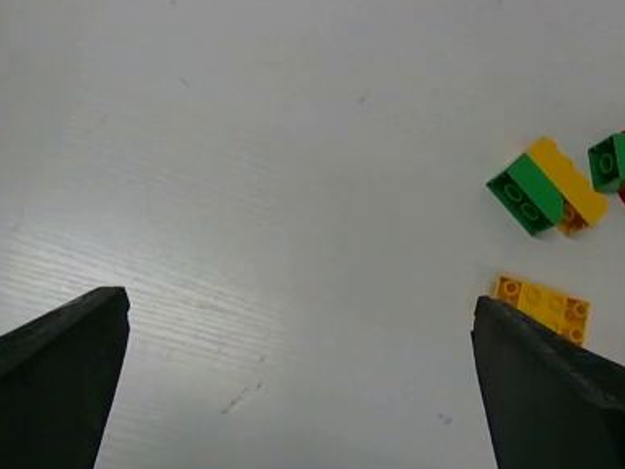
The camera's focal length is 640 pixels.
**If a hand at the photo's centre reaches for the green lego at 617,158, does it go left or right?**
Right.

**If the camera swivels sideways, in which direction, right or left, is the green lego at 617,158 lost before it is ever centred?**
Left.

